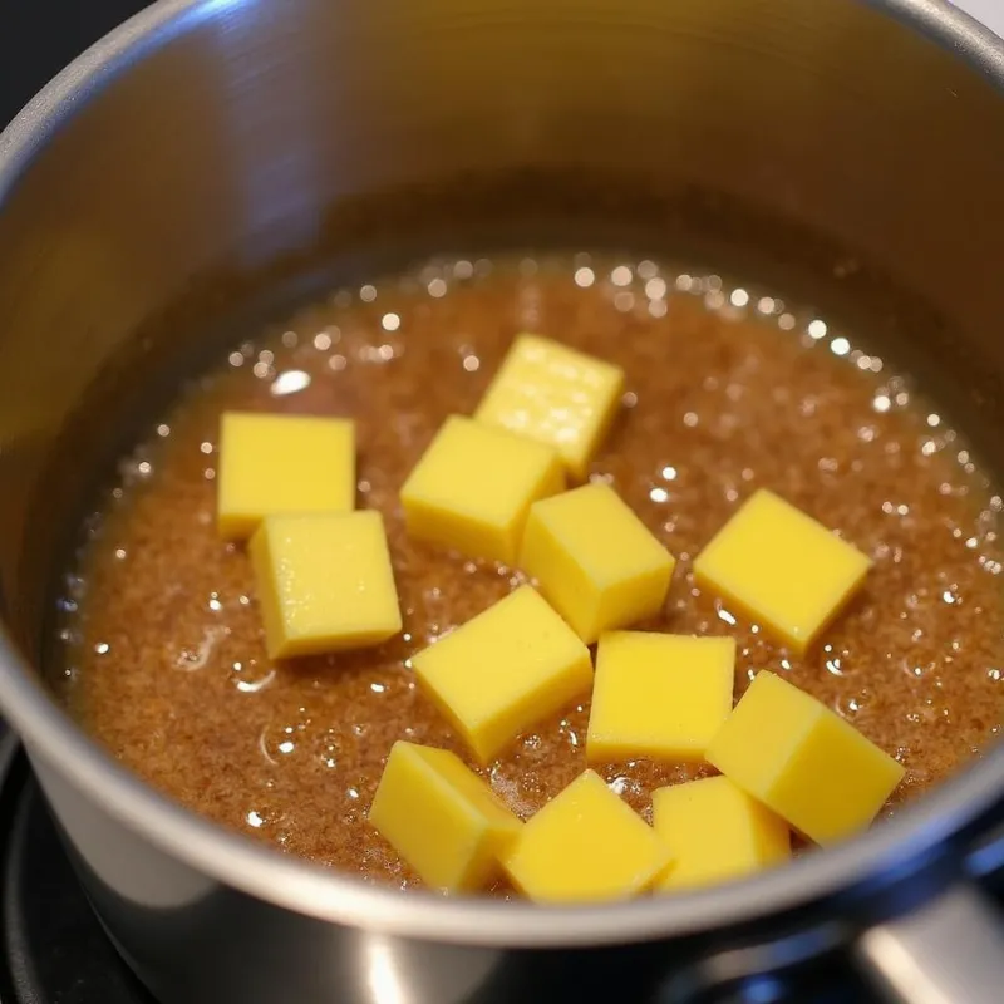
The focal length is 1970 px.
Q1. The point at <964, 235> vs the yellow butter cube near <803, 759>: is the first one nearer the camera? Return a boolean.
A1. False

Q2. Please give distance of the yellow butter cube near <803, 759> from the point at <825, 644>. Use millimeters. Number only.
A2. 40

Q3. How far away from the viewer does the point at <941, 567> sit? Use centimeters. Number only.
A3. 32.8

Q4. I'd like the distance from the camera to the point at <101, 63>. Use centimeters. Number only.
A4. 29.4

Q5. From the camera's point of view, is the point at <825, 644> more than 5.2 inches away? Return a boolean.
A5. True

